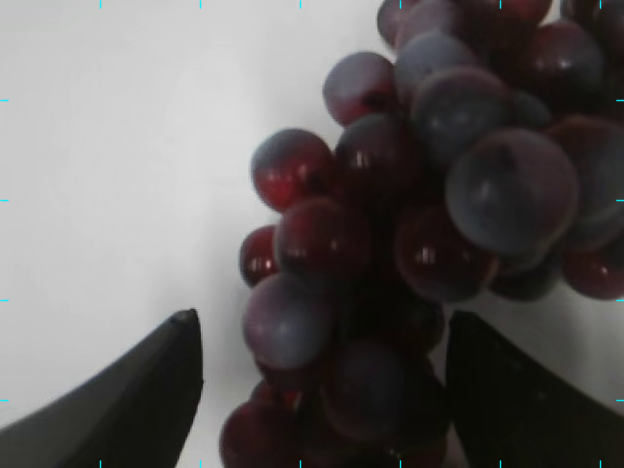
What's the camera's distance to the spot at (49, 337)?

164 millimeters, roughly.

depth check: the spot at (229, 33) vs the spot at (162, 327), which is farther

The spot at (229, 33), I'd say.

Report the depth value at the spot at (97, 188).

Maybe 156 millimeters.

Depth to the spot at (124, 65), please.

I'd estimate 150 millimeters.

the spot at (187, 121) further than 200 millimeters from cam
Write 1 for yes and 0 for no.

0

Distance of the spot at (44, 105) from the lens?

It's roughly 155 millimeters from the lens.

